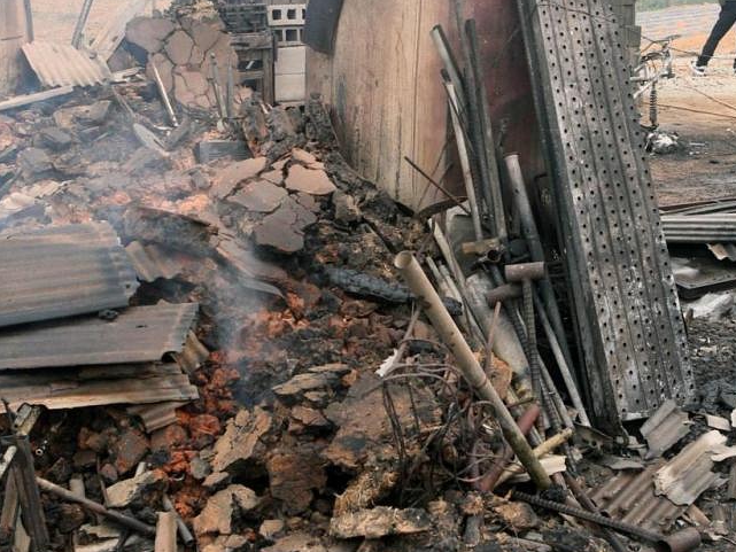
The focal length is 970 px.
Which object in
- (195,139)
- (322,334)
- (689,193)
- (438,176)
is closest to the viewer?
(322,334)

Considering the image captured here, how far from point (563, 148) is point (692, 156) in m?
6.32

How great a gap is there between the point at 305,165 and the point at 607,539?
2.97m

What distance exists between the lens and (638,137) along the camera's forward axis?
19.1 ft

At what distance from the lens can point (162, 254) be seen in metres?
5.04

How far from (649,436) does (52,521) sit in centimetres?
294

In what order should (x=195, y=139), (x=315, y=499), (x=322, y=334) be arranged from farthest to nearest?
1. (x=195, y=139)
2. (x=322, y=334)
3. (x=315, y=499)

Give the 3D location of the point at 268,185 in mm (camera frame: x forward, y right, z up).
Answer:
(5706, -581, 533)

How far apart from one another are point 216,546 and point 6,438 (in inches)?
37.9

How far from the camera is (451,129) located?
5.77 meters

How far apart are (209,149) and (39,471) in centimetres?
319

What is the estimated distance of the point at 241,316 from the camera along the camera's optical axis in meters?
4.84

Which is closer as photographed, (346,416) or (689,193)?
(346,416)

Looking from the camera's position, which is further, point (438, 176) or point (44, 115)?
point (44, 115)

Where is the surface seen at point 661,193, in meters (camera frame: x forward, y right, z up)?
(9.60, 2.96, 0.83)

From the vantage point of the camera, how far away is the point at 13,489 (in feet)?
12.9

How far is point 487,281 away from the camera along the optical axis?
17.8ft

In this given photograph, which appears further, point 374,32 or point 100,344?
point 374,32

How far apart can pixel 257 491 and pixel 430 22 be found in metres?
3.00

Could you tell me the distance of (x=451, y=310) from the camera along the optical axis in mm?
5183

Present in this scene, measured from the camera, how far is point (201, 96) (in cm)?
991

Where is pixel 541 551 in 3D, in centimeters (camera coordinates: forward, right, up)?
(396, 71, -112)

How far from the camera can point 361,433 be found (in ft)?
13.5
